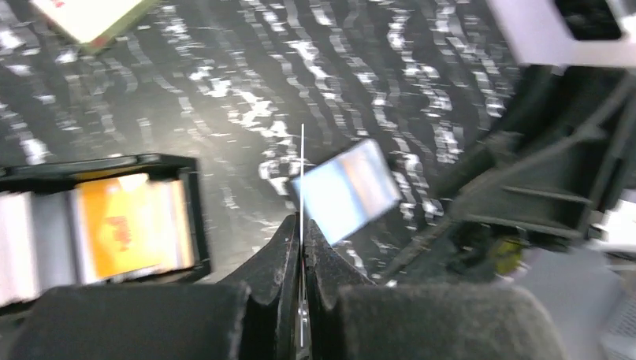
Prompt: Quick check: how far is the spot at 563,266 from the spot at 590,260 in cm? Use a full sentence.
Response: From the spot at 563,266 to the spot at 590,260 it is 7.3 centimetres.

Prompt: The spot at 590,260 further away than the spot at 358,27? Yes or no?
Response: Yes

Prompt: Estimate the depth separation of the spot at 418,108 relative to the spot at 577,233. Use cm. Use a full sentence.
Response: The range offset of the spot at 418,108 beyond the spot at 577,233 is 28.6 centimetres.

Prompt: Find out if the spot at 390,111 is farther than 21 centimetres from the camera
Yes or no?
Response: Yes

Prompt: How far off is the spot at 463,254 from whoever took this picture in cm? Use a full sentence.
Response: Along the camera's viewing axis, the spot at 463,254 is 50.8 centimetres out.

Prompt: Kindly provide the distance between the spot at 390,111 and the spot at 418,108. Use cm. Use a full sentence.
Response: The vector from the spot at 390,111 to the spot at 418,108 has a length of 4.8 centimetres.

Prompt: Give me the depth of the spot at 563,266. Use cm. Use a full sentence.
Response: In this image, the depth of the spot at 563,266 is roughly 59.3 centimetres.

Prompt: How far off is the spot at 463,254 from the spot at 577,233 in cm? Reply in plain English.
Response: Straight-line distance, the spot at 577,233 to the spot at 463,254: 32.2 centimetres.

